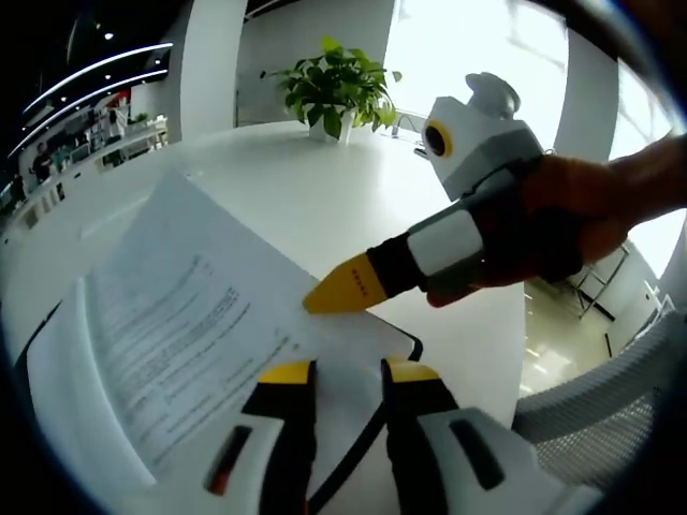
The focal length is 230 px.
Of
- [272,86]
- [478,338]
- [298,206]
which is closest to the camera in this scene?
[478,338]

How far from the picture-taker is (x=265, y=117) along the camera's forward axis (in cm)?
259.2

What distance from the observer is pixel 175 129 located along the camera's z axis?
68.03 inches

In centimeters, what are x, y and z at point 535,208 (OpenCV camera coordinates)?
(9.9, -2.6, 8.7)

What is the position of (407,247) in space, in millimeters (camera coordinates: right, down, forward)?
(26, -4, 97)

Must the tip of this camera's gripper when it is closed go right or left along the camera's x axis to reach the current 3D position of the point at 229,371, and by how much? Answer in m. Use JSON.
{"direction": "left", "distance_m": 0.073}

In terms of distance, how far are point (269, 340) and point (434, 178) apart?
509mm

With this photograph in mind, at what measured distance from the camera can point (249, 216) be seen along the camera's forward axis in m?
0.258

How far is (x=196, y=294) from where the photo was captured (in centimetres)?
14.4

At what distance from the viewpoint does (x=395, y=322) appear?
167 millimetres

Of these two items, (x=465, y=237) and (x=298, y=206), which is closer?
(x=465, y=237)

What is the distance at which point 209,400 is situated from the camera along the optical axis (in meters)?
0.090

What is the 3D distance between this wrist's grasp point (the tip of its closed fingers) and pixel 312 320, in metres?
0.041

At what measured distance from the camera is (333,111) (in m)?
0.530

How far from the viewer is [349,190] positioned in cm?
35.2

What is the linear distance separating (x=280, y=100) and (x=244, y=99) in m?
0.729

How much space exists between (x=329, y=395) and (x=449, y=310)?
0.420 ft

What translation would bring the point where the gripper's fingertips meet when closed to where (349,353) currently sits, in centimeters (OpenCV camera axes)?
(-0.2, -0.1, 1.2)

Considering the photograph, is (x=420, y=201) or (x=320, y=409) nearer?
(x=320, y=409)

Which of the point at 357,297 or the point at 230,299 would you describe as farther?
the point at 230,299

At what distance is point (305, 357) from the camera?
0.123 metres

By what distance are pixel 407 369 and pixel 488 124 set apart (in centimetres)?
13.6

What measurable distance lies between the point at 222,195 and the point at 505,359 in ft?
1.303

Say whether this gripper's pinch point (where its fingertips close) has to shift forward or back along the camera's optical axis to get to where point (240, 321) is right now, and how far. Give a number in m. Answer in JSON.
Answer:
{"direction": "forward", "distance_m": 0.020}

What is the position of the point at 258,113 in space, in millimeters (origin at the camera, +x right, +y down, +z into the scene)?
(-1279, -2067, 2588)

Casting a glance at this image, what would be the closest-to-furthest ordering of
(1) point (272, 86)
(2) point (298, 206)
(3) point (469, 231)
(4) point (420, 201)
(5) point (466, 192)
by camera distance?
(3) point (469, 231), (5) point (466, 192), (2) point (298, 206), (4) point (420, 201), (1) point (272, 86)

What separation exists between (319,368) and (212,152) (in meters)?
0.626
